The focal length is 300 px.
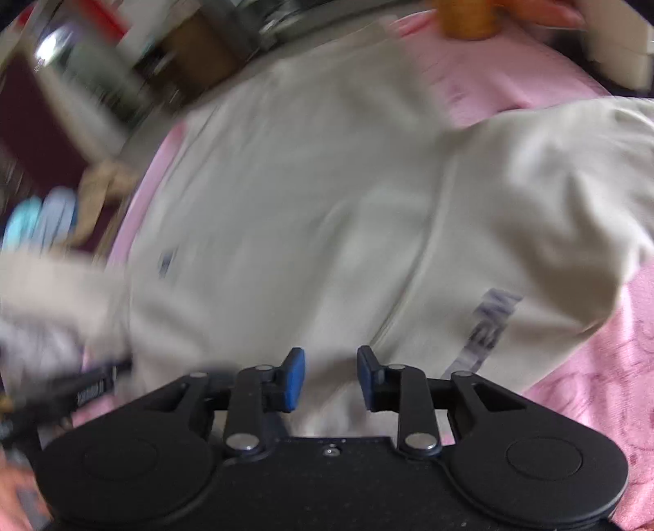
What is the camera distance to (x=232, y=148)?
32.3 cm

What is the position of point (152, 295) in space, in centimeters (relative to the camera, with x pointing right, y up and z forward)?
(-18.0, -1.2, 26.6)

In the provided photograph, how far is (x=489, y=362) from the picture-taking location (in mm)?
129

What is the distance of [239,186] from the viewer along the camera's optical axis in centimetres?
27.7

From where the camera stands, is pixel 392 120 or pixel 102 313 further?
pixel 102 313

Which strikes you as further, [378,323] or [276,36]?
[276,36]

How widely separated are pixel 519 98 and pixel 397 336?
0.221 meters

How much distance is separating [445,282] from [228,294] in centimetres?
15.1

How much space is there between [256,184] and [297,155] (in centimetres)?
4.6

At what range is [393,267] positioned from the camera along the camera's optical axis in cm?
17.2

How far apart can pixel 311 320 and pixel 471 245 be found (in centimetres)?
10.2

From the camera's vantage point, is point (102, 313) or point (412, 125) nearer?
point (412, 125)

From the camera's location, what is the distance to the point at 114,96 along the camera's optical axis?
230.4 centimetres

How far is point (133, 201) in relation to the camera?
42.2 centimetres

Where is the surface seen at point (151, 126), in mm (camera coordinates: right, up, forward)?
(-1773, 1531, 2301)

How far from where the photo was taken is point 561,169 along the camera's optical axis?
146mm

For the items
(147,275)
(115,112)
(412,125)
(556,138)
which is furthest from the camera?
(115,112)

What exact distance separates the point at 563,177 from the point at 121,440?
0.778 feet

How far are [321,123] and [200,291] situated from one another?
19.3 centimetres

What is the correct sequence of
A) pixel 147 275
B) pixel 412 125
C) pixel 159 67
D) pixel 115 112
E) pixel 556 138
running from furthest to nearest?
1. pixel 115 112
2. pixel 159 67
3. pixel 147 275
4. pixel 412 125
5. pixel 556 138

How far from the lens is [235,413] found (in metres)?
0.066

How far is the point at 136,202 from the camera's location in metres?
0.411

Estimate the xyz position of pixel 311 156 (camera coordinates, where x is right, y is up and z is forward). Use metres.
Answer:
(-0.019, 0.110, 0.248)
